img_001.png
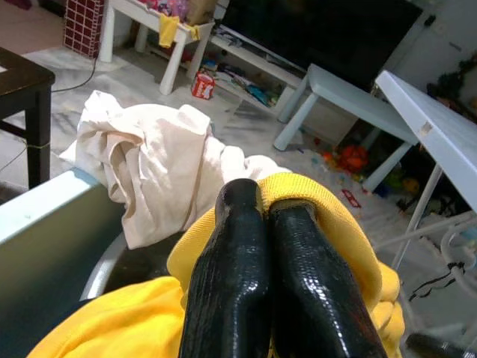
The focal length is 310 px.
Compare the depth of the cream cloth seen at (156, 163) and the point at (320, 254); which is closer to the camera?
The point at (320, 254).
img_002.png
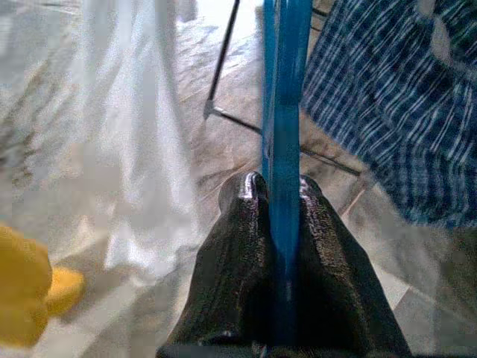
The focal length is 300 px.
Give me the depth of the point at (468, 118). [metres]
About 0.274 m.
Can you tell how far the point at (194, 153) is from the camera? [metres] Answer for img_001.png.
About 0.297 m.
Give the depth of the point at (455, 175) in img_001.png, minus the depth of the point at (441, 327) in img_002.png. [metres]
-0.250 m.
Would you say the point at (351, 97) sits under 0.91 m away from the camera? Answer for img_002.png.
Yes.
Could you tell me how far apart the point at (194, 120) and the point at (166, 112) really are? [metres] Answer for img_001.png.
About 0.030 m.
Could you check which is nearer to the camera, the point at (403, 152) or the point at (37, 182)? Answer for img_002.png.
The point at (403, 152).
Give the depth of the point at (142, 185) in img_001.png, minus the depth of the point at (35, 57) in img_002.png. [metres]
-0.653 m.
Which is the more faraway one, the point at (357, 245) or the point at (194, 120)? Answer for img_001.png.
The point at (194, 120).
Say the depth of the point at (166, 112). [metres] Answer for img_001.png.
About 0.300 m.
